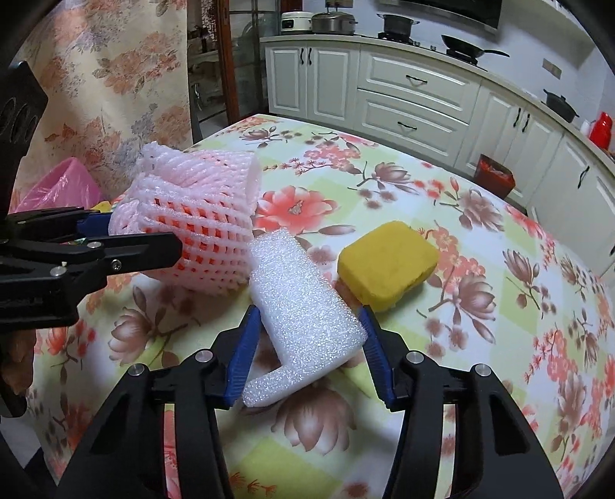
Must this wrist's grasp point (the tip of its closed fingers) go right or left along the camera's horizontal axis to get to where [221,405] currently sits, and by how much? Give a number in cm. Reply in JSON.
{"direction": "left", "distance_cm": 3.0}

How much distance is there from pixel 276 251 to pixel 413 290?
112mm

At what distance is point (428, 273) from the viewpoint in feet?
0.497

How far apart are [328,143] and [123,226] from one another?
0.292 m

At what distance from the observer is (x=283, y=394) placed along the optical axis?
0.088 metres

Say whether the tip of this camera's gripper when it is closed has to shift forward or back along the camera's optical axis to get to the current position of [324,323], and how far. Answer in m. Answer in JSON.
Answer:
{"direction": "back", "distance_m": 0.027}

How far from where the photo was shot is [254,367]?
136mm

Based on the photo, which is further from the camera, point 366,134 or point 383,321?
point 366,134

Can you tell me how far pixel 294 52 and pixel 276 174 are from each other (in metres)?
1.621

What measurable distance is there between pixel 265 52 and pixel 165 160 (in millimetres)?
1901

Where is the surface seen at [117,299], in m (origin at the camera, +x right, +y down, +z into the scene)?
(-0.177, 0.042, 0.163)

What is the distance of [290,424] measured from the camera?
115 millimetres

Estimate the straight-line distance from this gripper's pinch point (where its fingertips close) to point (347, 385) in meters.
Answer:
0.051

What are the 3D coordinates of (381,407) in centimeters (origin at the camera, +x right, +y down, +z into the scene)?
(4.5, 9.5, 12.0)

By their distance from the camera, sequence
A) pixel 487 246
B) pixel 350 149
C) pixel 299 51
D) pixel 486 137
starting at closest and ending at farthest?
1. pixel 487 246
2. pixel 350 149
3. pixel 486 137
4. pixel 299 51

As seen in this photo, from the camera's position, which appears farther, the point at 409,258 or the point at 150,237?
the point at 409,258

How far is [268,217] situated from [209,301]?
0.320ft

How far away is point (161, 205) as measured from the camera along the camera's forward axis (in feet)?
0.333

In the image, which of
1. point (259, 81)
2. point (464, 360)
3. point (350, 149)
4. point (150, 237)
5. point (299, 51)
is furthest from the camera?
point (259, 81)

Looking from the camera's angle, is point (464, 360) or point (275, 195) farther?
point (275, 195)

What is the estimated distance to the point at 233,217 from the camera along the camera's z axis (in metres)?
0.125

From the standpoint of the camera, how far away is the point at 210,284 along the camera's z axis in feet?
0.459

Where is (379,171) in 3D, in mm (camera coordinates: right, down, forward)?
(87, -102, 272)

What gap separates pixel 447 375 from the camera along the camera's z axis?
0.067m

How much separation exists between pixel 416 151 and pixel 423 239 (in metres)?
1.470

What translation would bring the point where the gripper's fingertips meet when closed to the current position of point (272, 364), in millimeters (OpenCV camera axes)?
(-24, 34, 8)

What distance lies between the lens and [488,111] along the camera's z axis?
85.3 cm
